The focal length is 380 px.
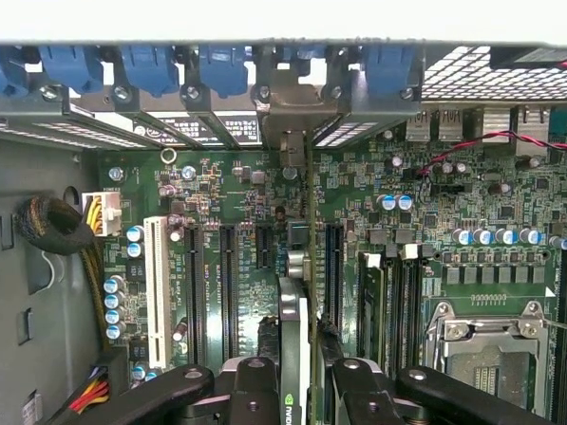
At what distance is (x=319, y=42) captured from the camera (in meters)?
0.068

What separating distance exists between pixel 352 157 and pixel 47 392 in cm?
19.8

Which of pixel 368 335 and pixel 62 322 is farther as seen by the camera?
pixel 368 335

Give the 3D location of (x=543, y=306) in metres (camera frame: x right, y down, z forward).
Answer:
(0.160, 0.058, 0.228)

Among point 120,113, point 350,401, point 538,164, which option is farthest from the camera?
point 538,164

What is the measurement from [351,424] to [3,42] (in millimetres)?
99

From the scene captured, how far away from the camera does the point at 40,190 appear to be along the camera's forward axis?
17.1cm

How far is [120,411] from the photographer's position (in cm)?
8.0

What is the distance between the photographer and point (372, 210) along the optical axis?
0.221 metres

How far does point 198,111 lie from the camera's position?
11.0cm

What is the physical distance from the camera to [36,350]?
6.56 inches

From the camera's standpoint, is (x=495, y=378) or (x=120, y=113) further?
(x=495, y=378)

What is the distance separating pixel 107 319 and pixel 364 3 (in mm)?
210

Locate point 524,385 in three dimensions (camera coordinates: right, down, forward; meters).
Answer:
(0.150, 0.108, 0.230)

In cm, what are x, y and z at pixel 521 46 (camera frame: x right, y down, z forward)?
(4.4, -3.1, 6.9)

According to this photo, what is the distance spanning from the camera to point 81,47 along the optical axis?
91 mm

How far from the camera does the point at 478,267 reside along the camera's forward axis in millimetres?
223

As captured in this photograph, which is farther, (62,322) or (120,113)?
(62,322)

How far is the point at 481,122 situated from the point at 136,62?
0.563 ft

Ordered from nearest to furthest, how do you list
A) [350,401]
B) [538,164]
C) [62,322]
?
1. [350,401]
2. [62,322]
3. [538,164]

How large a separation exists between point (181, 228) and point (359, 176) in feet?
0.349

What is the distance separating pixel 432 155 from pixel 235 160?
115 millimetres

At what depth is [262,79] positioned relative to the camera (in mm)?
106
